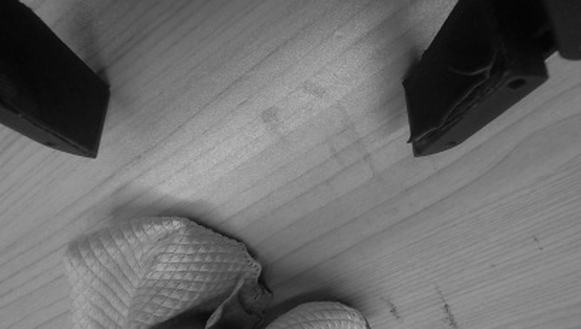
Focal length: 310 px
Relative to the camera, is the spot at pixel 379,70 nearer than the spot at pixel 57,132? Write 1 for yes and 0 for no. 0
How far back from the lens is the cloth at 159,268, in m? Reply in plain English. That's 0.103 m.
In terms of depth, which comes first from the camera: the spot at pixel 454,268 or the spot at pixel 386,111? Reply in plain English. The spot at pixel 386,111 is closest.
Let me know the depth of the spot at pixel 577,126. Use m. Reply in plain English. 0.103 m, roughly.
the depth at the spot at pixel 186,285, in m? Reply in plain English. Roughly 0.102 m from the viewpoint.
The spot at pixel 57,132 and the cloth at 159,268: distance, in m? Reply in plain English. Just about 0.055 m.
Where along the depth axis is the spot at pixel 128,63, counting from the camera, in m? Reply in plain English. It's roughly 0.094 m from the lens.
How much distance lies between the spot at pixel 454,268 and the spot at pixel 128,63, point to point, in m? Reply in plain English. 0.144 m
